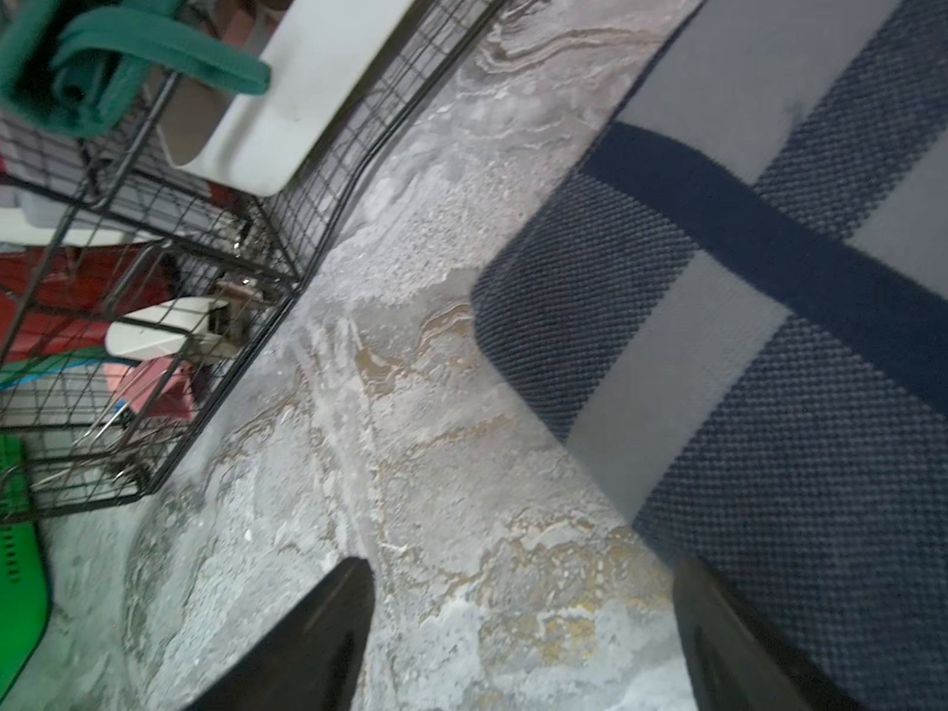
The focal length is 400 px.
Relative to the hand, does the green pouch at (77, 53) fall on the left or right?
Left.
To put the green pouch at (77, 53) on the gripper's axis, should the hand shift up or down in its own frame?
Up.
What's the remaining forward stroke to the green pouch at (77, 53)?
9.2 centimeters.
